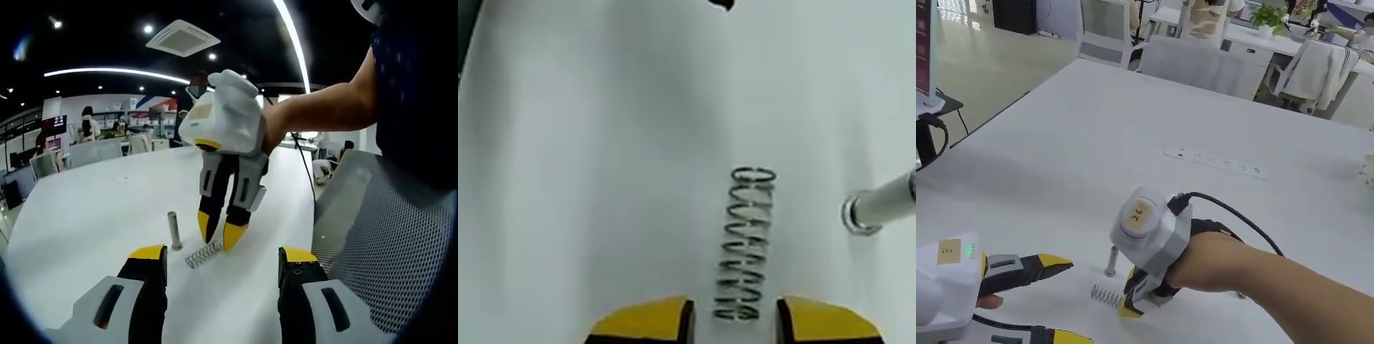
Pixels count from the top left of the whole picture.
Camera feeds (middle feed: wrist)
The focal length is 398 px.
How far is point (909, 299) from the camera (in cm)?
12.4
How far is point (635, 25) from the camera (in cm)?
16.7
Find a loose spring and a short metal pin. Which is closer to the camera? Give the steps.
Loose spring: pixel (747, 243), depth: about 13.4 cm
Short metal pin: pixel (902, 196), depth: about 8.8 cm
Compare the depths: 8.8 < 13.4
Answer: short metal pin
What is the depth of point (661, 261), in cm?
13.3
